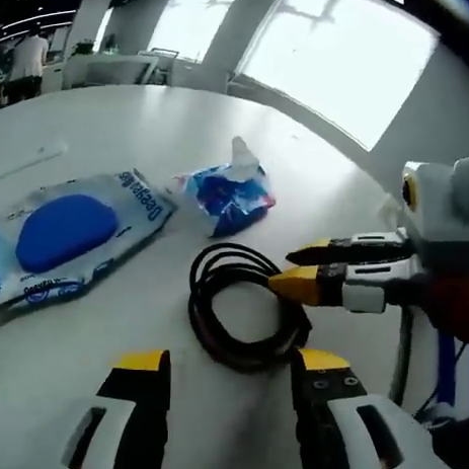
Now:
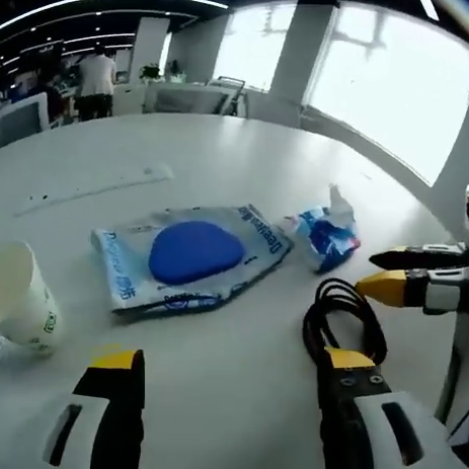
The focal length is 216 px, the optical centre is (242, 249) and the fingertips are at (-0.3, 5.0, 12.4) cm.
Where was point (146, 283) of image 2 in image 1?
[13, 275]
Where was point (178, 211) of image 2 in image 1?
[53, 187]
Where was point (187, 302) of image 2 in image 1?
[47, 292]
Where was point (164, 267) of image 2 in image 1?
[30, 255]
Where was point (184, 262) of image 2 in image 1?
[49, 245]
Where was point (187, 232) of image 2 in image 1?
[58, 210]
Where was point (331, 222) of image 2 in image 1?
[227, 176]
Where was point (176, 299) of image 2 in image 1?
[36, 290]
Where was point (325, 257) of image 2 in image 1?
[219, 219]
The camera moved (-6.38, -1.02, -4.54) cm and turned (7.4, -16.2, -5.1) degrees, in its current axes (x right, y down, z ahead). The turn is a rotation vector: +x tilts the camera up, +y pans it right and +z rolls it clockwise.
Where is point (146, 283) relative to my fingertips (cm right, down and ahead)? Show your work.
In image 1: (13, 275)
Lens distortion: too large to triangulate
Depth ≈ 18.9 cm
Right of the camera ≈ -9.1 cm
Down from the camera ≈ 3.2 cm
From the fingertips = (right, down, depth) − fingertips = (-9.1, 3.2, 18.9) − (-0.3, 5.0, 12.4) = (-8.8, -1.8, 6.5) cm
If I closed now, would that point be between the fingertips? no
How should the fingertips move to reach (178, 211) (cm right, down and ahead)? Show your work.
In image 1: (53, 187)
Lens distortion: too large to triangulate
Depth ≈ 25.9 cm
Right of the camera ≈ -8.0 cm
Down from the camera ≈ -4.7 cm
From the fingertips = (right, down, depth) − fingertips = (-8.0, -4.7, 25.9) − (-0.3, 5.0, 12.4) = (-7.7, -9.7, 13.5) cm
If I closed now, would that point be between the fingertips? no
